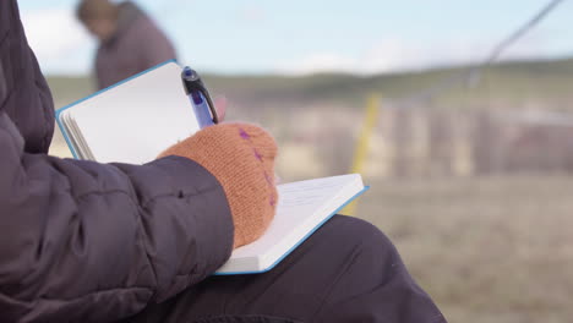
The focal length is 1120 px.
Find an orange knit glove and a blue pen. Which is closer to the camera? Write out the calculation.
Orange knit glove: at (238, 173), depth: about 100.6 cm
Blue pen: at (198, 98), depth: about 115.7 cm
Compare the depths: 100.6 < 115.7
Answer: orange knit glove
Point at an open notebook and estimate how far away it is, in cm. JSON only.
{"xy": [174, 120], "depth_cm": 116.1}
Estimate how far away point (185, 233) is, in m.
0.948
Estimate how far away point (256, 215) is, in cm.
101.8
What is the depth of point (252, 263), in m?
0.987
